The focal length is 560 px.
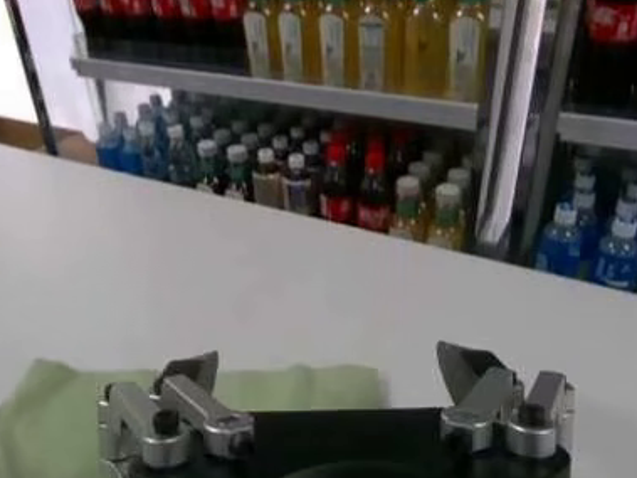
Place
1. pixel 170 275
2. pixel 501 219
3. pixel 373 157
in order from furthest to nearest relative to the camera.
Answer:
1. pixel 373 157
2. pixel 501 219
3. pixel 170 275

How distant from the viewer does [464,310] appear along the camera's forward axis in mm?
305

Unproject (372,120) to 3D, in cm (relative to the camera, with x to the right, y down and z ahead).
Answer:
(10.4, -22.9, 108.0)

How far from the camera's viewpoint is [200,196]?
1.425 feet

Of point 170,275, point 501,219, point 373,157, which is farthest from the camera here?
point 373,157

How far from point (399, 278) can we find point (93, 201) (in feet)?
0.840

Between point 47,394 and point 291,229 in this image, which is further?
point 291,229

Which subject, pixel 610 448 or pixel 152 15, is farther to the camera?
pixel 152 15

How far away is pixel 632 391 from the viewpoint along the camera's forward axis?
251 mm

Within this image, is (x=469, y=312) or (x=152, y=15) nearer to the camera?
(x=469, y=312)

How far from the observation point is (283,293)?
1.069ft

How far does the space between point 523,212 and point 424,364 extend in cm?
62.3

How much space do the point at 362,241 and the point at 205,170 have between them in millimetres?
829

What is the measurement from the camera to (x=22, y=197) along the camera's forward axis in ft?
1.483

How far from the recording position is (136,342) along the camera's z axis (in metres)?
0.296

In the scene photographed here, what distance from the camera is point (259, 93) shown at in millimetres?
981

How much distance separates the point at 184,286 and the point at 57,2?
6.855 feet

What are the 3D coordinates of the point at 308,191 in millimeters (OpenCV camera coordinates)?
(-19, -88, 1025)

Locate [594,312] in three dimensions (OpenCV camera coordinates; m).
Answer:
(0.148, 0.039, 0.297)

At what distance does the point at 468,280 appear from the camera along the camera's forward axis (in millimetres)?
326

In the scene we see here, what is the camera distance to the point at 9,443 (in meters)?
0.241

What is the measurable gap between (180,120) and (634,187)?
0.906 meters

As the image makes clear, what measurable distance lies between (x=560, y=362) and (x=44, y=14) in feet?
7.671
